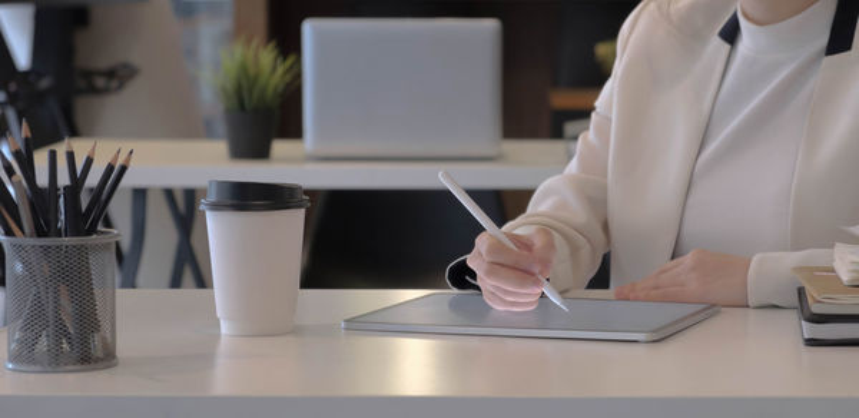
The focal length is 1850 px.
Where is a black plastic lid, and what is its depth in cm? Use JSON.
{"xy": [254, 196], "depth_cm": 153.4}
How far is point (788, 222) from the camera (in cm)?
202.2
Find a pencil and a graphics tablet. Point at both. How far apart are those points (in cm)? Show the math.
Pencil: pixel (29, 186), depth ≈ 145.9 cm
Graphics tablet: pixel (534, 319), depth ≈ 161.2 cm
Offset in the image plane ≈ 42.2 cm
Depth offset = 161.2 - 145.9 = 15.3 cm
Straight-line distance = √(offset in the image plane² + depth offset²) = √(42.2² + 15.3²) = 44.9 cm
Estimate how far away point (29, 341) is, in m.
1.431
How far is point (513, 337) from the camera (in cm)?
156.3
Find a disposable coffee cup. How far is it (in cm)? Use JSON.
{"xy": [255, 254], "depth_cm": 154.3}
